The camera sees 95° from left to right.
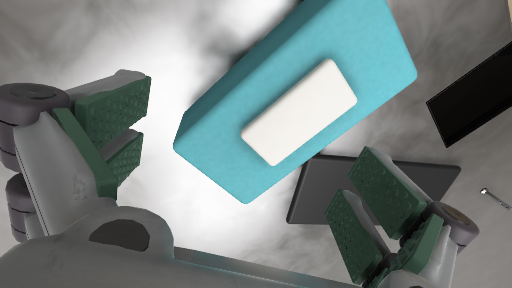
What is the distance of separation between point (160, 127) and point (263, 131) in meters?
0.16

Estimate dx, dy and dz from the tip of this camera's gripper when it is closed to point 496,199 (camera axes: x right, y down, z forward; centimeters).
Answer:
(43.5, 9.4, 29.5)

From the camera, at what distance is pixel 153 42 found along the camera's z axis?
25.3cm

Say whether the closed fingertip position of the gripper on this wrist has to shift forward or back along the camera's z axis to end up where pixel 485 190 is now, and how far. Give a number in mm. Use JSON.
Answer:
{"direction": "forward", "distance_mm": 313}

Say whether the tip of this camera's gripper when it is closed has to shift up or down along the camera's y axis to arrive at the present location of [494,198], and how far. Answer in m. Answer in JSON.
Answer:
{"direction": "down", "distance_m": 0.093}

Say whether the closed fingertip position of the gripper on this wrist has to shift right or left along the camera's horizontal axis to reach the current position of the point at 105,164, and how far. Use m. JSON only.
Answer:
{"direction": "left", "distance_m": 0.029}

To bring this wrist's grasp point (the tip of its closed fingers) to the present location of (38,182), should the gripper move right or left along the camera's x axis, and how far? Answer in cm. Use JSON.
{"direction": "left", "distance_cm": 4.0}

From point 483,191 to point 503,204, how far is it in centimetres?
3.5

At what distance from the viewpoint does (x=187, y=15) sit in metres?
0.24

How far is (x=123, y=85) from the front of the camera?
3.55 inches

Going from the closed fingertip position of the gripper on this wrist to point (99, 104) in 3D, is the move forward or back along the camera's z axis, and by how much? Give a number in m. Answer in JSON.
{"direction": "back", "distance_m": 0.054}

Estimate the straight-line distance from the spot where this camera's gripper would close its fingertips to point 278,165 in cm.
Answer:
11.8

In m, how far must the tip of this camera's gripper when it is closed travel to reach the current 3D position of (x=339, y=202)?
0.06

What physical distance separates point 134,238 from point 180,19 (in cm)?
26.2

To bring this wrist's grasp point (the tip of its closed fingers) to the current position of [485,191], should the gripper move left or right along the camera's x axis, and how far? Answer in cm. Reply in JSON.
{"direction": "right", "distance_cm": 43.3}

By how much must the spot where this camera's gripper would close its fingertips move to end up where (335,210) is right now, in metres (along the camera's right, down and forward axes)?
(0.049, 0.032, 0.006)

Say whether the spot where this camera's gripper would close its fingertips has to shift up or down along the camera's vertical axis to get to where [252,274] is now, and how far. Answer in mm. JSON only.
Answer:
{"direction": "down", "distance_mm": 17}

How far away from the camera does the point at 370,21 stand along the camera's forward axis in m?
0.19

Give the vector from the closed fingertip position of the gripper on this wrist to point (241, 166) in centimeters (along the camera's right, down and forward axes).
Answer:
(-1.2, 1.7, 10.9)

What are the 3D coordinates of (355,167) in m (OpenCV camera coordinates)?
(0.054, 0.013, 0.129)
